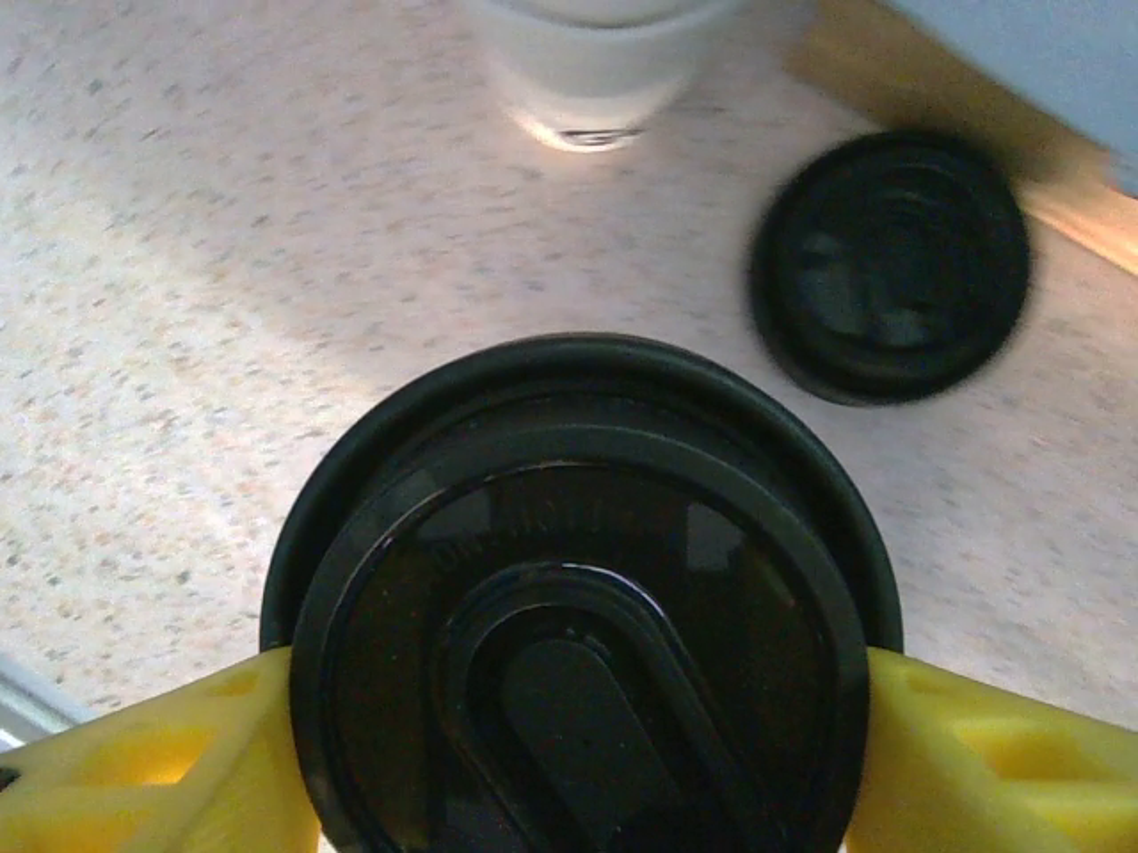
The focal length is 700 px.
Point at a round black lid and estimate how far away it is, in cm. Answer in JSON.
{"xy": [891, 274], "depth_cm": 21.6}
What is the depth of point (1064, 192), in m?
0.22
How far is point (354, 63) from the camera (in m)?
0.24
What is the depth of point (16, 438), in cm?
24.9
